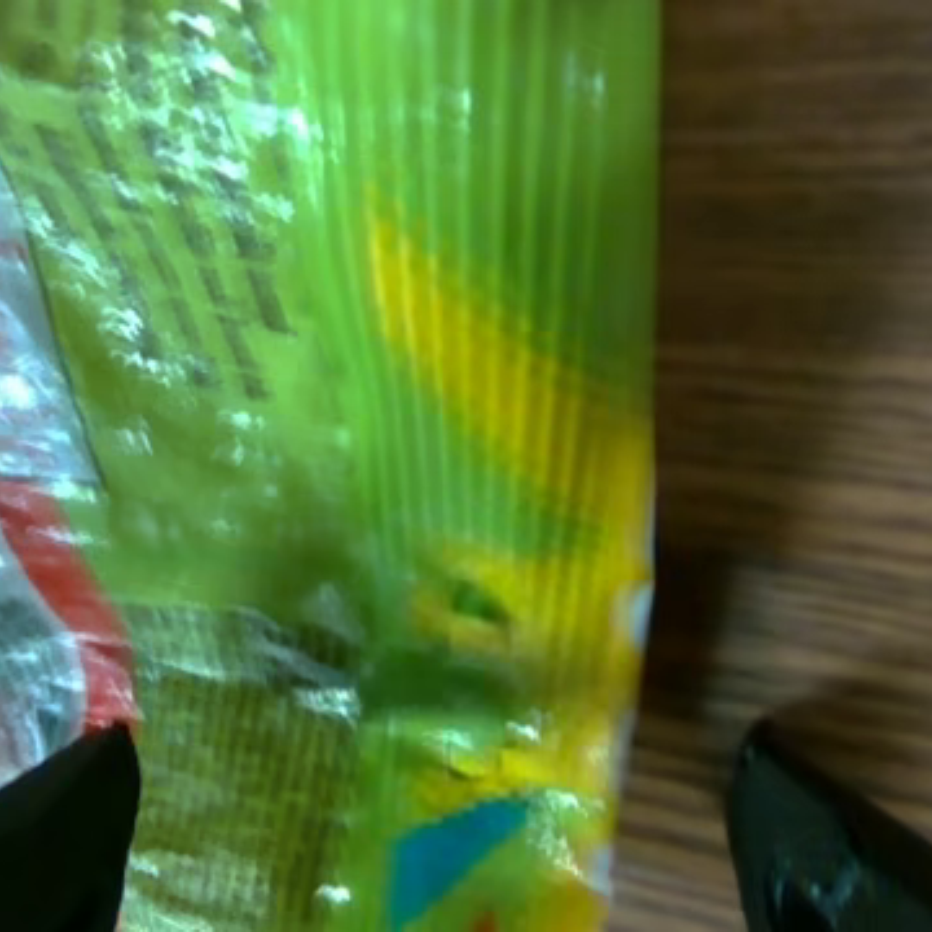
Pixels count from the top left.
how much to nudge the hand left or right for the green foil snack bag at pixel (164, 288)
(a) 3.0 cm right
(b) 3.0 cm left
b
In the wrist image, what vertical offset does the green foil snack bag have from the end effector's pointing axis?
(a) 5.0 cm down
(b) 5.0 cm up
b
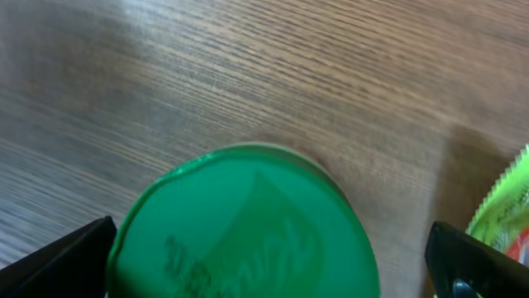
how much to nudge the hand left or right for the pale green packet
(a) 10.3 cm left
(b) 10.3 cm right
b
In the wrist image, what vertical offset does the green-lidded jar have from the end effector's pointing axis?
1.6 cm up.
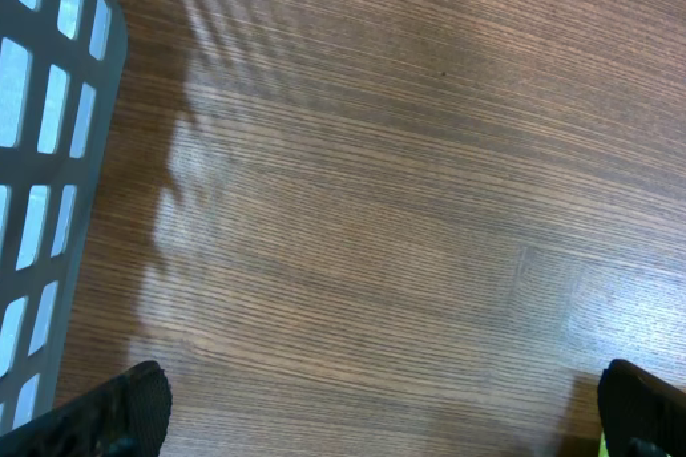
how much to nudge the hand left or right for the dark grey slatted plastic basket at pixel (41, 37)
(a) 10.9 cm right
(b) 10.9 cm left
b
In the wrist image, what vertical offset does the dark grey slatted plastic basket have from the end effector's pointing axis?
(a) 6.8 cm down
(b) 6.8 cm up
b
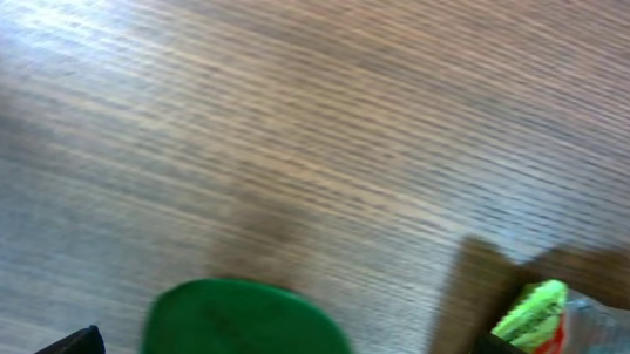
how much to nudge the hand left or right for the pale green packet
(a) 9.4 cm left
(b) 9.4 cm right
b
